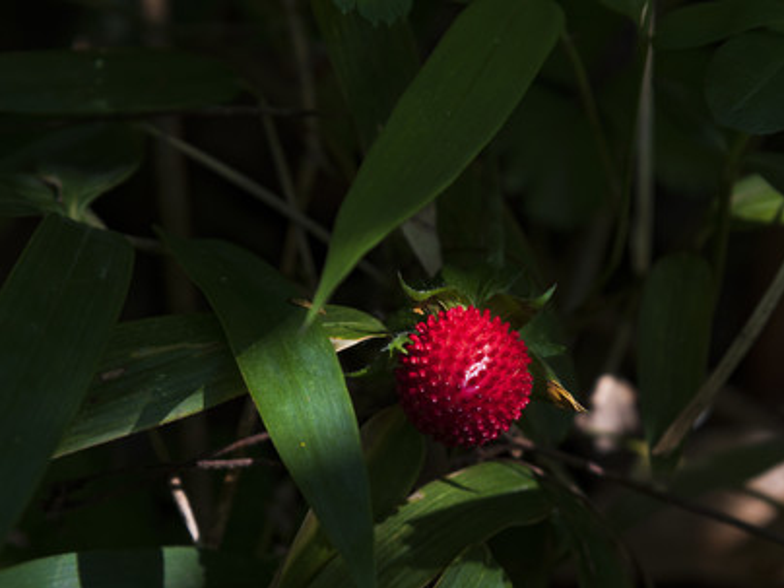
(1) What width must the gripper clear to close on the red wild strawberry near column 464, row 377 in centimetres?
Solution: around 1.1 centimetres
